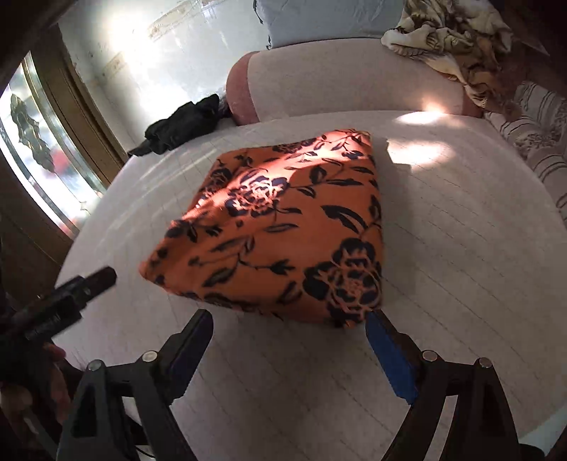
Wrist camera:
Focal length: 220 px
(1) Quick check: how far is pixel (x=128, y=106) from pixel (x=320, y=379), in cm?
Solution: Roughly 142.0 cm.
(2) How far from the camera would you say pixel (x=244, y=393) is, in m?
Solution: Roughly 0.188 m.
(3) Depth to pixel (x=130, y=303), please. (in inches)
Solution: Roughly 11.2 in.
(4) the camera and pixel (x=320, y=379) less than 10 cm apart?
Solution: No.
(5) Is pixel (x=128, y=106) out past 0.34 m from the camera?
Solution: Yes.
